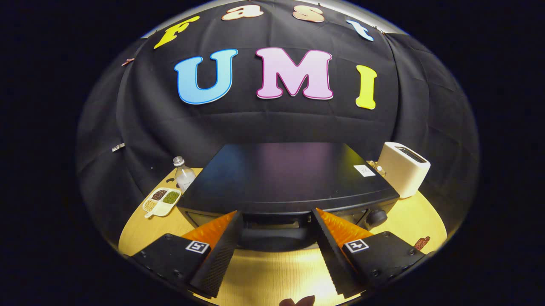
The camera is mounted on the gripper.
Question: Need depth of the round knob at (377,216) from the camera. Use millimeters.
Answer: ~148 mm.

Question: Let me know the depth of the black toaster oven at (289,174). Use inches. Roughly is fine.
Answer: ~8 in.

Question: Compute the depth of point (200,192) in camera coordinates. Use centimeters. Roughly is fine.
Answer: ~16 cm.

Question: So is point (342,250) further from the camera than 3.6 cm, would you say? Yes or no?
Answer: Yes.

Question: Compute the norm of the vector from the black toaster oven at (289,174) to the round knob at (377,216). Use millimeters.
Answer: ~158 mm.

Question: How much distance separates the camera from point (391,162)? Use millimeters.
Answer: ~389 mm.

